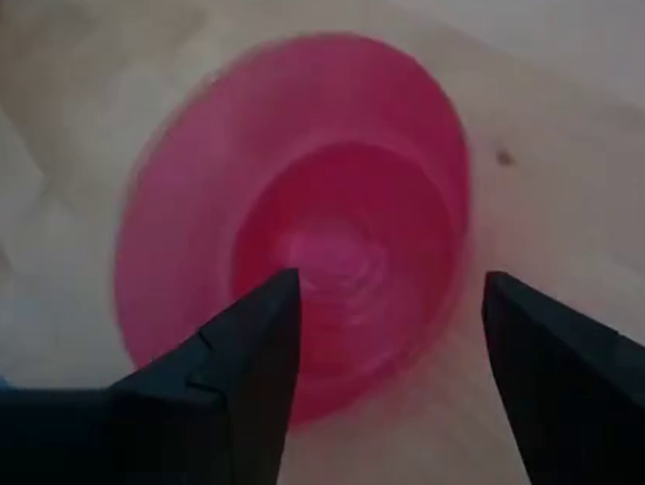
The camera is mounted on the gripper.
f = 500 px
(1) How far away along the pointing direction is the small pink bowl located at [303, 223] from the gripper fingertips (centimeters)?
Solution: 7.8 centimeters
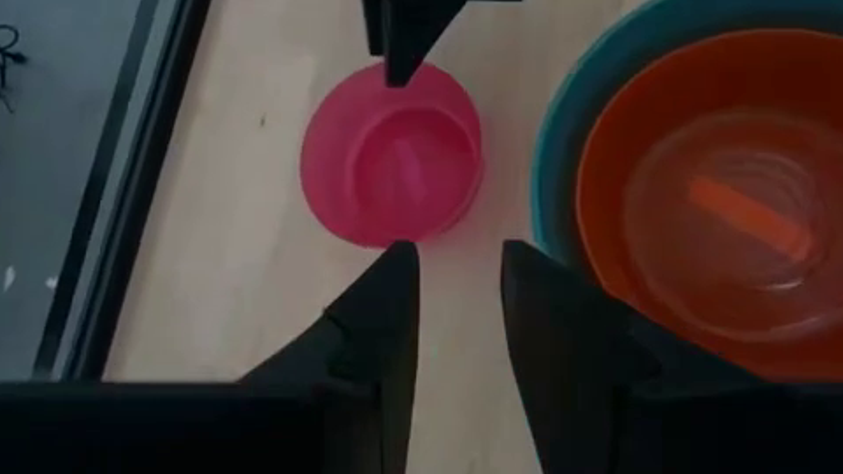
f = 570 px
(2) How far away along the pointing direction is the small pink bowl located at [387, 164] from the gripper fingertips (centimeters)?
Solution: 27.0 centimeters
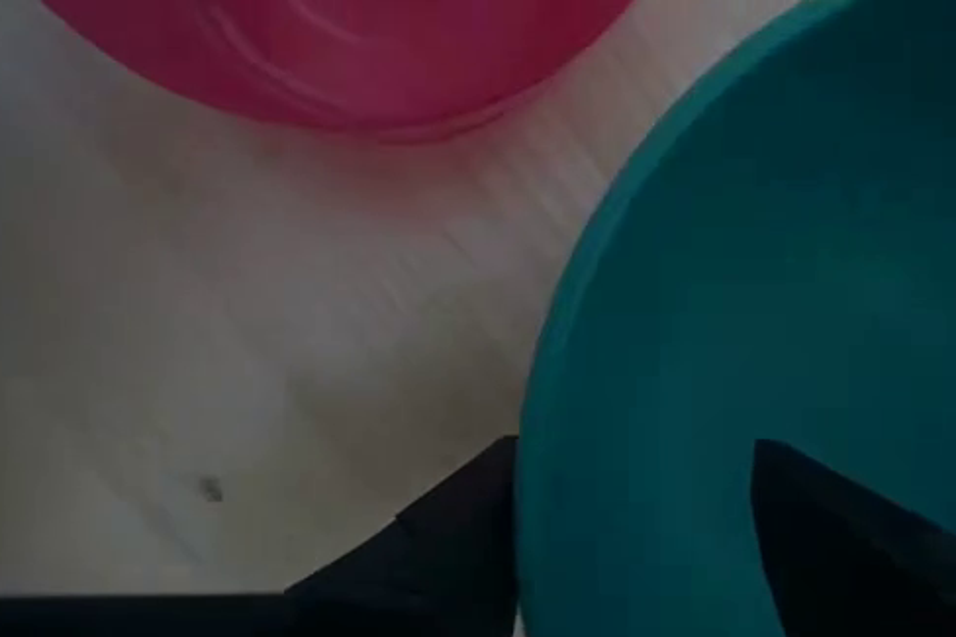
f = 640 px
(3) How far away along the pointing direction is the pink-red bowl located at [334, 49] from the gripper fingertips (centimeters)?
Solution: 5.7 centimeters
